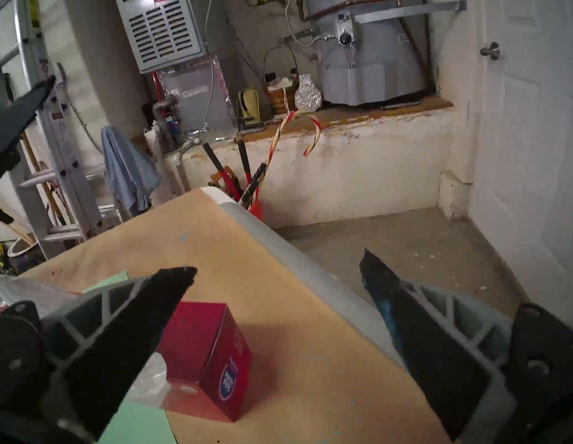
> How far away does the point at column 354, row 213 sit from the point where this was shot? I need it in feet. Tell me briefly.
The point at column 354, row 213 sits about 5.3 ft away.
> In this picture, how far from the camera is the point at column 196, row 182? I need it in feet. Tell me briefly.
Estimated at 4.9 ft.
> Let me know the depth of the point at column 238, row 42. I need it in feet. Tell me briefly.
That's 5.5 ft.
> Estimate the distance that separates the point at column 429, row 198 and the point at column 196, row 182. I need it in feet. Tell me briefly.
Approximately 4.4 ft.
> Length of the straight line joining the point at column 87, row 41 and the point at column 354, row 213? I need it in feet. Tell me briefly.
My estimate is 5.8 ft.
